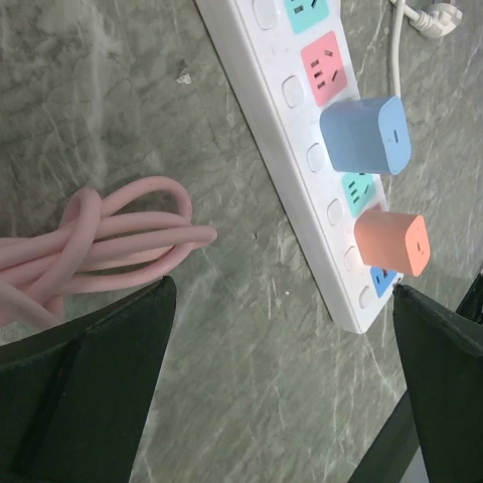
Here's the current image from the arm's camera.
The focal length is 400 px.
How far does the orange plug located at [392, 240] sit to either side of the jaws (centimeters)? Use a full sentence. Compared with the fingertips, the orange plug located at [392, 240] sits off to the side by 6.8 cm right.
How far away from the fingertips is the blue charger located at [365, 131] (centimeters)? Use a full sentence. Measured at the fingertips, my distance to the blue charger located at [365, 131] is 11.7 cm.
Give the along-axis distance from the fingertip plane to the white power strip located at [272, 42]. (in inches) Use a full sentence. The gripper's remaining advance to be level with the white power strip located at [272, 42] is 5.0 in.
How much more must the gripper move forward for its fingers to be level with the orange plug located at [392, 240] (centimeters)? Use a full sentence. The orange plug located at [392, 240] lies ahead of the gripper tips, along the gripper axis, by 9.1 cm.
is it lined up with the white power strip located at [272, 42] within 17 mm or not No
